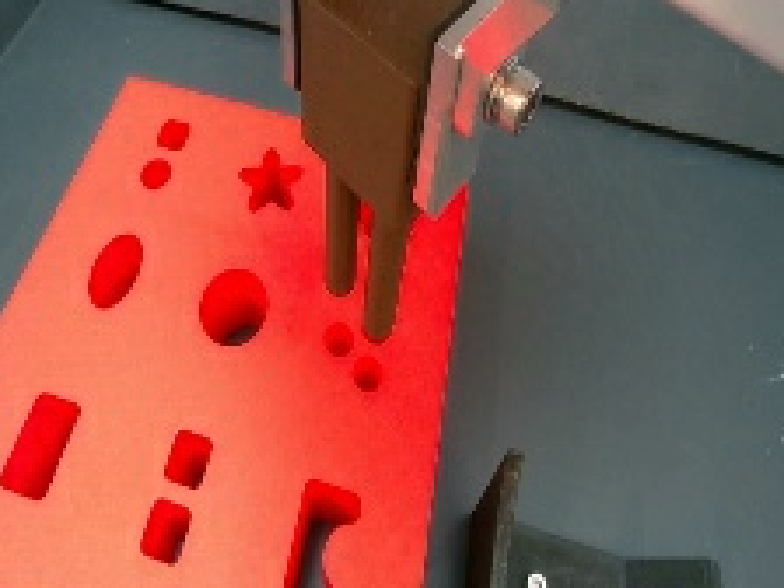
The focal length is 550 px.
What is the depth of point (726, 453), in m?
0.302
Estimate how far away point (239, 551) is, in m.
0.234
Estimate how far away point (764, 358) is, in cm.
32.8
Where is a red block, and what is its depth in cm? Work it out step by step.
Location: (148, 442)
Edge pixels: (13, 299), (431, 478)
Apparent size = sqrt((431 - 13)^2 + (478 - 299)^2) = 455 px
Actual size: about 22.5 cm
Depth = focal length * actual size / apparent size = 550 * 22.5 / 455 = 27.2 cm
